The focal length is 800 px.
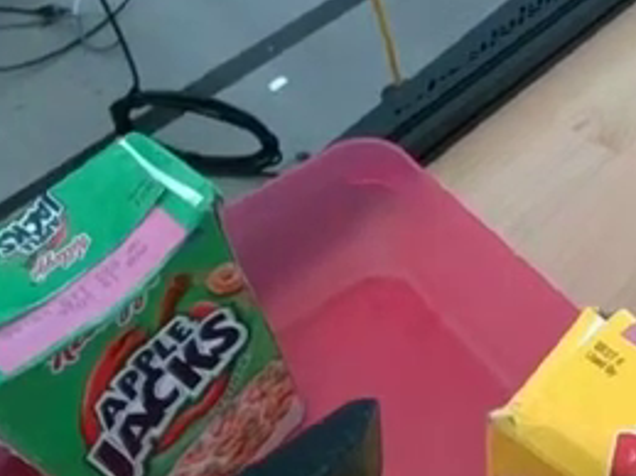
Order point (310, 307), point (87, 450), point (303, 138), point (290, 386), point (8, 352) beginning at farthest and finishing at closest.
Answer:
point (303, 138) > point (310, 307) > point (290, 386) > point (87, 450) > point (8, 352)

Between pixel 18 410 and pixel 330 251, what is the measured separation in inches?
5.89

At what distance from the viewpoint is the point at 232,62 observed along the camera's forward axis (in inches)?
73.99

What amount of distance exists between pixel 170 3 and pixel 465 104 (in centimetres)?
181.5

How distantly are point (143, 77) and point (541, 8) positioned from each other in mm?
1577

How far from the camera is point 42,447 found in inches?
8.31

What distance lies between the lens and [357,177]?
0.30 metres

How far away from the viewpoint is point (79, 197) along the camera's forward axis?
0.22 m

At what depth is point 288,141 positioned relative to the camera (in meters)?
1.68

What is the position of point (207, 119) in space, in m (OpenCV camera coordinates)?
(-0.205, -0.232, 1.656)

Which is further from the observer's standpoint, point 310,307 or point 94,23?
point 94,23

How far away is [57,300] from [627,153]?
10.28 inches

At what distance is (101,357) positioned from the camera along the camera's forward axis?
0.21m

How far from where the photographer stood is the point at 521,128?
37.9 cm

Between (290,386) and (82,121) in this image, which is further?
(82,121)

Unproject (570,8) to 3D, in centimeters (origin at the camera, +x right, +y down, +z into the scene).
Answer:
(13.3, -12.2, 41.0)

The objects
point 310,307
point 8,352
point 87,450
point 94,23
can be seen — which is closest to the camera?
point 8,352

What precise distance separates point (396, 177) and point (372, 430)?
202 mm

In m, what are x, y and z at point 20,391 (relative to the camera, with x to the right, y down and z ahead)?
(-0.067, 0.036, 0.199)

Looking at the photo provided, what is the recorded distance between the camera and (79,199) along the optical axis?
0.22 metres

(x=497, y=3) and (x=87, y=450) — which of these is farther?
(x=497, y=3)

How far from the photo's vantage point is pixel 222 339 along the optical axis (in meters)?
0.24

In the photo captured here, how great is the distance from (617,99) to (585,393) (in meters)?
0.27
